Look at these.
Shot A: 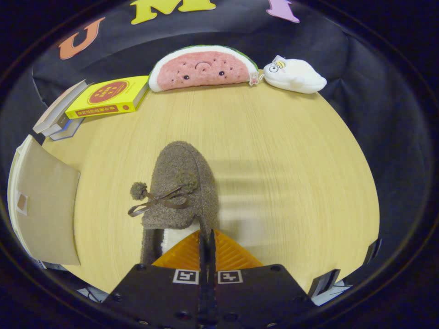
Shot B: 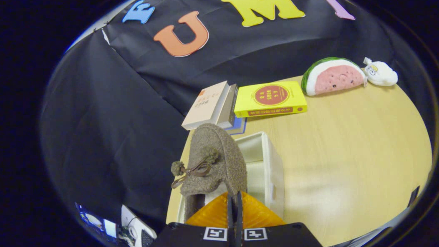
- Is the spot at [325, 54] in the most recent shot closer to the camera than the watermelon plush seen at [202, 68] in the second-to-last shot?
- No
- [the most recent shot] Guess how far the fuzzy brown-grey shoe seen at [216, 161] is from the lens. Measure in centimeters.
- 14.4 centimeters
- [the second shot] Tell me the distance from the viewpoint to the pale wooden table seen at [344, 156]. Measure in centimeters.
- 23.4 centimeters
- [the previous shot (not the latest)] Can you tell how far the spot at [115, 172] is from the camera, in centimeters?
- 22.8 centimeters
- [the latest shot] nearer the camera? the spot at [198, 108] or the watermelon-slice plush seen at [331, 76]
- The watermelon-slice plush seen at [331, 76]
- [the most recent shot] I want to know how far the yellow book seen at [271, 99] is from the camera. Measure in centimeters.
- 47.4 centimeters
